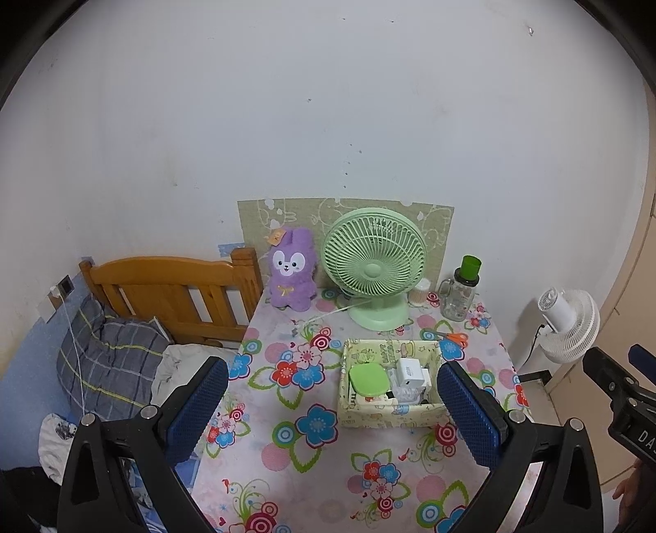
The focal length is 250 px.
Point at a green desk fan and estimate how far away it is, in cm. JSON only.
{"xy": [374, 252], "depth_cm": 46.1}
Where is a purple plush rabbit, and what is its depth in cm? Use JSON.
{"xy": [292, 260], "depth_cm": 65.6}
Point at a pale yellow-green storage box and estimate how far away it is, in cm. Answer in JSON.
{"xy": [351, 415], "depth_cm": 38.6}
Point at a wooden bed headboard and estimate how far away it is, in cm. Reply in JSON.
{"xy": [156, 285], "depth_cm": 79.4}
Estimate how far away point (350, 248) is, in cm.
47.3
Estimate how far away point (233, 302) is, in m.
0.848
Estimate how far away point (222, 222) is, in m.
0.678
